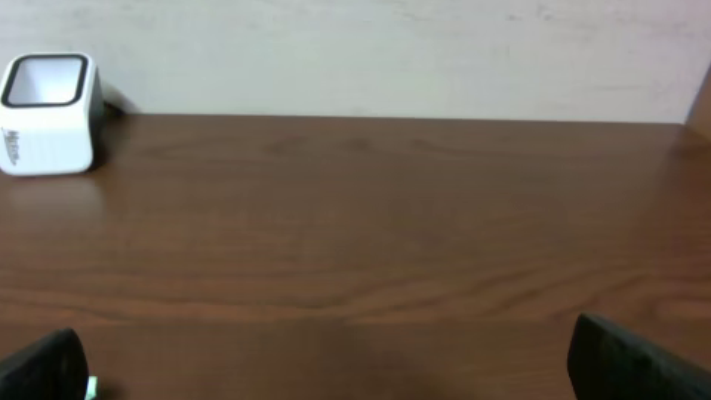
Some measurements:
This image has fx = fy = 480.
Q1. Is distance camera to pixel (x=351, y=116) smaller than 80 centimetres? Answer yes or no.
A1. yes

Q2. hey which is further back, pixel (x=376, y=234) or pixel (x=62, y=6)
A2. pixel (x=62, y=6)

Q3. Pixel (x=91, y=325) — depth? In cm, please.
A3. 29.8

Q4. How far does pixel (x=46, y=316) lie from the point of view of this shot? In cm, please.
A4. 29.9

Q5. Looking at this photo, what's the depth of pixel (x=243, y=138)? In cm, please.
A5. 54.4

Q6. Q: distance between pixel (x=376, y=234) and pixel (x=91, y=325)? In cm, please.
A6. 22.5

